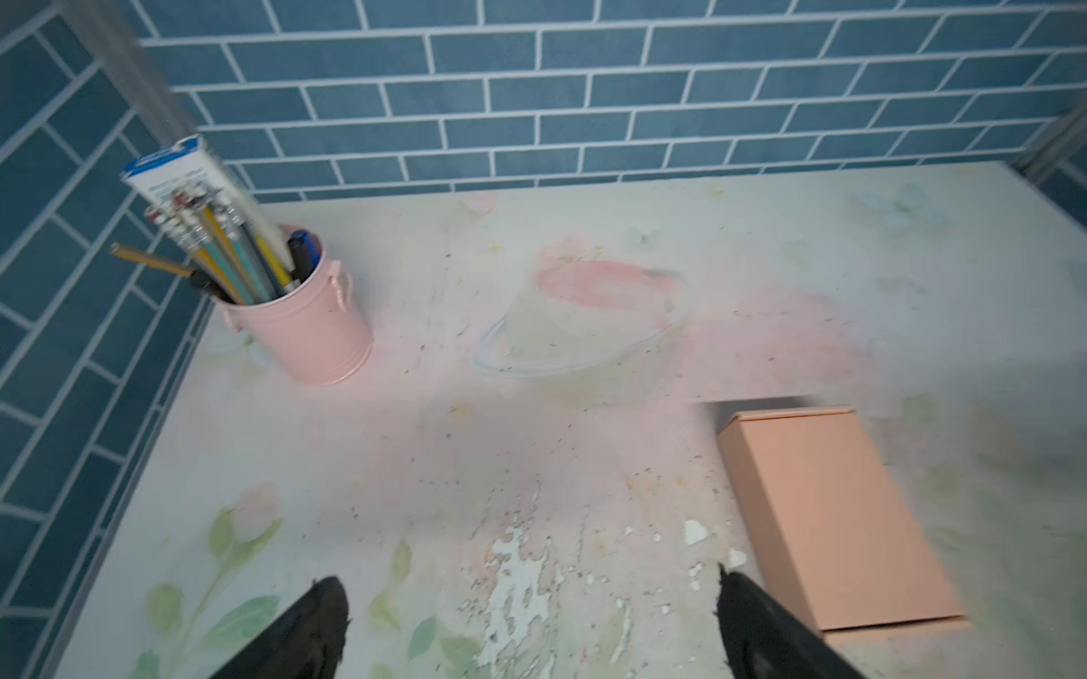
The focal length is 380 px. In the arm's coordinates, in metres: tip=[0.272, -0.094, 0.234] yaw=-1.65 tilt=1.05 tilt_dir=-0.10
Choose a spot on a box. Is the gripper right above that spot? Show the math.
Box: pixel (851, 567)
Spot straight below the gripper: (523, 616)
Error right in the image ≈ 0.231 m
Error up in the image ≈ 0.023 m
Image right, in the arm's axes = (cos(yaw), sin(yaw)) = (cos(-1.65), sin(-1.65)) = (-0.079, -0.997)
Image up, in the arm's axes = (-sin(yaw), cos(yaw)) = (0.997, -0.079)
Move = error right · image right + error up · image up = 0.231 · (-0.079, -0.997) + 0.023 · (0.997, -0.079) = (0.005, -0.232) m
Target = tip + move = (0.272, -0.094) + (0.005, -0.232) = (0.277, -0.326) m
Distance to move = √(0.005² + (-0.232)²) = 0.232 m
Lined up (within 0.02 m)? 0.232 ≥ 0.02, so no
